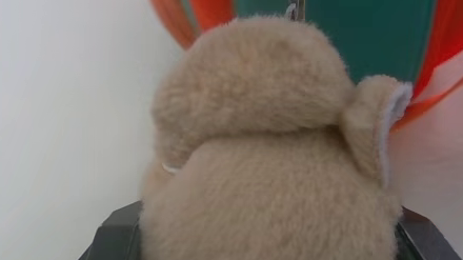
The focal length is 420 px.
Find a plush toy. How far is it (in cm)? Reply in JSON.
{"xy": [273, 211], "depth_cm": 6.8}
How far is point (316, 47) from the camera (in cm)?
7.5
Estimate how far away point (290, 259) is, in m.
0.07
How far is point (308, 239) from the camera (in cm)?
6.7
